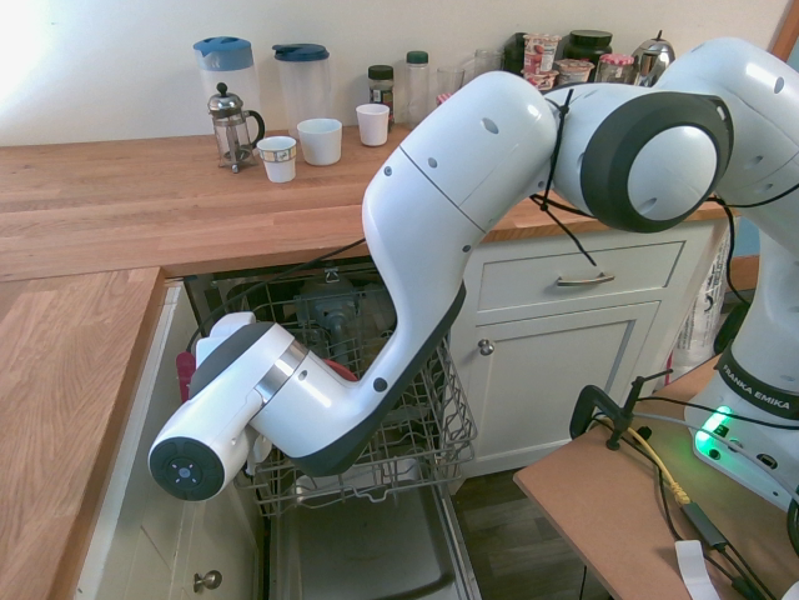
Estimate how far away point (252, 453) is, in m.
0.619
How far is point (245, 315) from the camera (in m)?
0.637
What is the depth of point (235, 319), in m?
0.622
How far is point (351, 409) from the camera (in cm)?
47.6
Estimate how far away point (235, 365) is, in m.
0.456
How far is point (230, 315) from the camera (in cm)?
64.0
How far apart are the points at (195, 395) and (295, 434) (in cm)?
10.3
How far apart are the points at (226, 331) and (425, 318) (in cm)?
29.7
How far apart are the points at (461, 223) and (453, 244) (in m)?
0.017
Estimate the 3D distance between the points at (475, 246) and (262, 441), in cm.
43.5
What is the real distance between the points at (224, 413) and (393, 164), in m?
0.267
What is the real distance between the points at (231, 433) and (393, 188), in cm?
26.2
